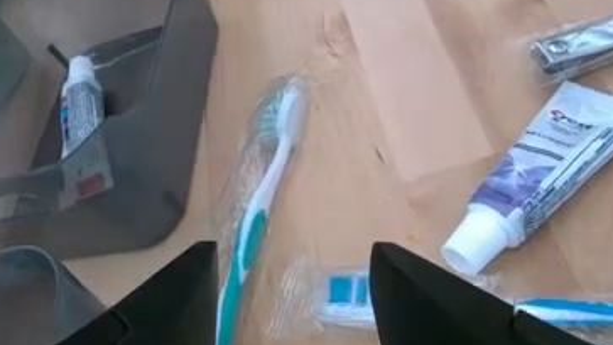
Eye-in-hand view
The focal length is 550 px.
Suppose the robot is aiming for the small soft white tube located at <586, 122> but is positioned above the teal-and-white toothbrush located at <279, 119> by mistake. To fix this, should it move left or right? Right
Would you agree or disagree with calling it a mistake to say the small soft white tube located at <586, 122> is right of the gripper from the camera's view? Disagree
